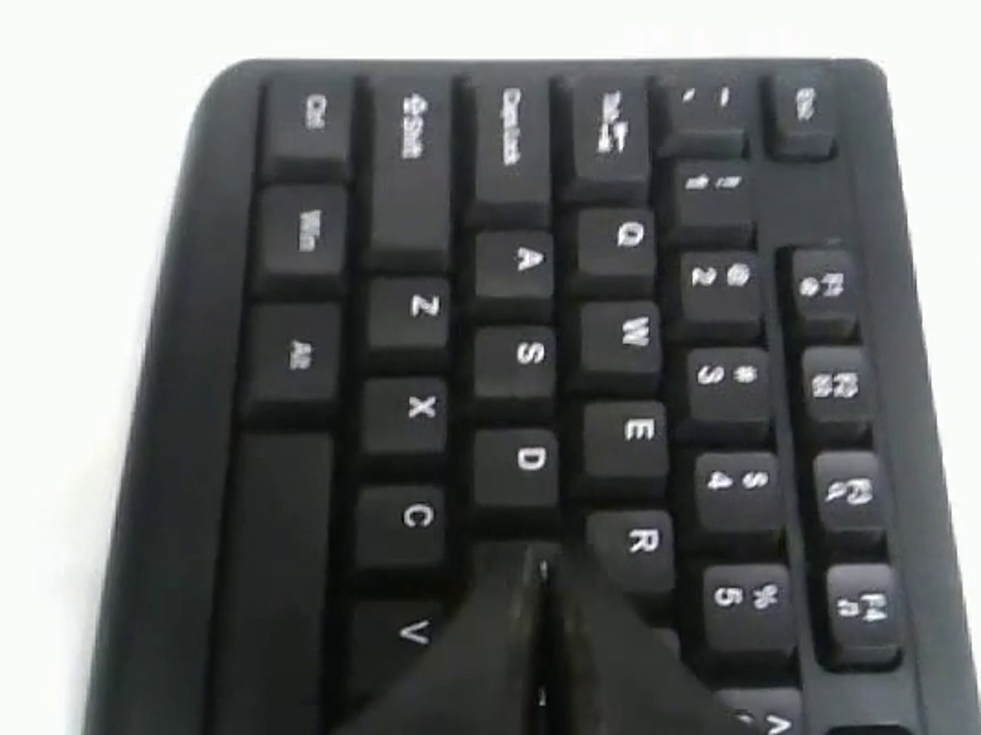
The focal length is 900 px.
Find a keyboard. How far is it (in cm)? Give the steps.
Location: (480, 304)
Edge pixels: (125, 470), (940, 469)
Span in the image = sqrt((940 - 125)**2 + (470 - 469)**2) = 815 px
True span ~ 14.4 cm
Depth = focal length * true span / span in the image = 900 * 14.4 / 815 = 15.9 cm
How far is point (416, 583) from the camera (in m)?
0.150
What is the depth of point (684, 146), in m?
0.177
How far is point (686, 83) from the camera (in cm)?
18.0
